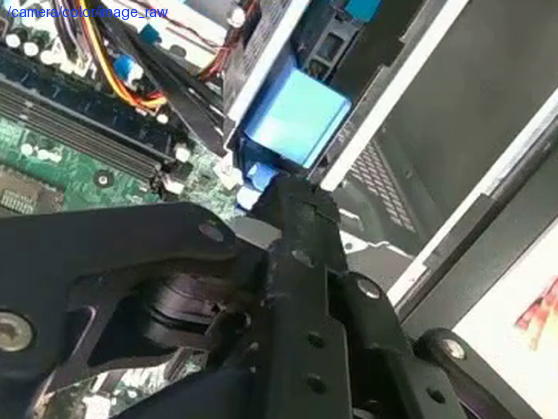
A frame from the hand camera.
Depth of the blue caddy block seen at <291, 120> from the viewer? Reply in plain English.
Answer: The blue caddy block seen at <291, 120> sits about 193 mm away.
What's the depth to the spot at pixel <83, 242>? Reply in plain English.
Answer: It's 89 mm away.
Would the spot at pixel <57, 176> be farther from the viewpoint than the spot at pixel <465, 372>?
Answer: yep
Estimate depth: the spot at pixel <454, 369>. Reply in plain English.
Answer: About 112 mm.
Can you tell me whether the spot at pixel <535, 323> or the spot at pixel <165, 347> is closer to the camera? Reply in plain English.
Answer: Looks like the spot at pixel <165, 347>.
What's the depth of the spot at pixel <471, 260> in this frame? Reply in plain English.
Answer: Its depth is about 204 mm.
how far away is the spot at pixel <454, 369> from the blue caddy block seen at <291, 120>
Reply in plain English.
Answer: 103 mm or so.
